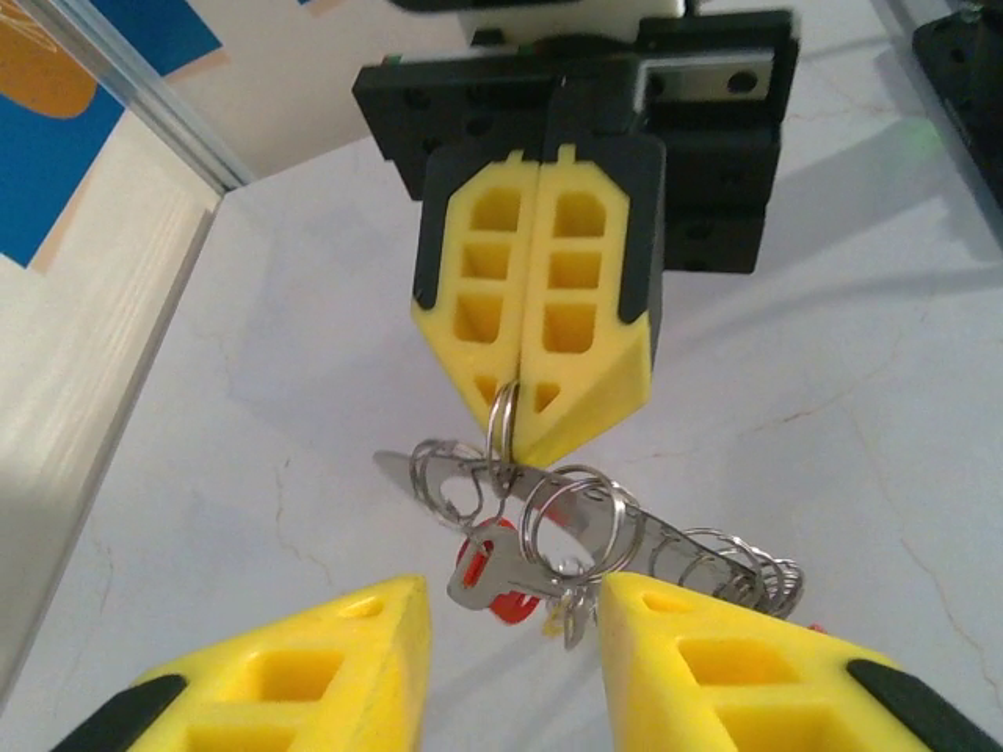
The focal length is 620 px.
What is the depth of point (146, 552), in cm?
49.0
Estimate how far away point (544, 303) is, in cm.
12.8
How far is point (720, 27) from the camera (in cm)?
13.4
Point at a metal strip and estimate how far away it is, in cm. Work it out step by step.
Location: (196, 149)
Edge pixels: (122, 104), (154, 70)
Apparent size = √((154 − 122)² + (104 − 70)²) = 47 px
Actual size ≈ 5.5 cm
Depth = focal length × actual size / apparent size = 620 × 5.5 / 47 = 72.6 cm
